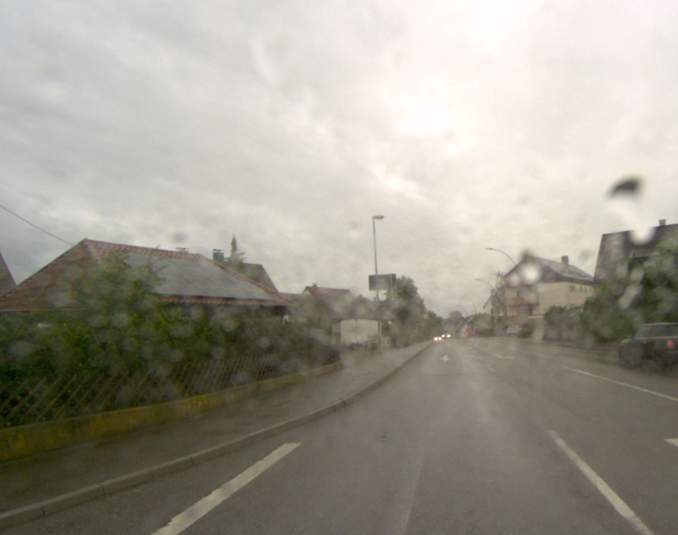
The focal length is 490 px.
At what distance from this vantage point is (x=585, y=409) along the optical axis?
7946 mm

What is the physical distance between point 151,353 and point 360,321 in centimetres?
2888

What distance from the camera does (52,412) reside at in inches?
291

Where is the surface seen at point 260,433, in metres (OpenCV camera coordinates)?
(-1.11, 2.56, 7.79)

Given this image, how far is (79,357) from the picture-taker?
792cm

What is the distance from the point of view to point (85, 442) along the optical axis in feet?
24.7

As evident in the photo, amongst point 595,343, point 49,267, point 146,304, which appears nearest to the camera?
point 146,304

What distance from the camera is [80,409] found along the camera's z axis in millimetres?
7672

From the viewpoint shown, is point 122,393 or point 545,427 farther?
point 122,393

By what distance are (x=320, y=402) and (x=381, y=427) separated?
2762mm

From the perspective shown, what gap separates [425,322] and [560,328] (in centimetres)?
2917

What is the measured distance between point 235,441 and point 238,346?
4.00m

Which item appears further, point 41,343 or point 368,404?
point 368,404

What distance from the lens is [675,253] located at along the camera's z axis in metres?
18.1

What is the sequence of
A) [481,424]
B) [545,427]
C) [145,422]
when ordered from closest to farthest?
[545,427] < [481,424] < [145,422]

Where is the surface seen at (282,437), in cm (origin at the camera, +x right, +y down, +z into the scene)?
(-78, 260, 765)

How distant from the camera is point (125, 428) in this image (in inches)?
314

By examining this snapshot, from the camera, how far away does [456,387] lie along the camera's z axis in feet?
39.5

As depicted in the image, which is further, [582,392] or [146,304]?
[146,304]

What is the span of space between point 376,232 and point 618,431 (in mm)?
23172

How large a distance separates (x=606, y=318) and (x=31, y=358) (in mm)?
26729

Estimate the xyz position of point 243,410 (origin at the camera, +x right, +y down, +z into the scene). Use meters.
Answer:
(-1.75, 2.89, 10.29)

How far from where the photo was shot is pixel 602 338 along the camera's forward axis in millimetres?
26054
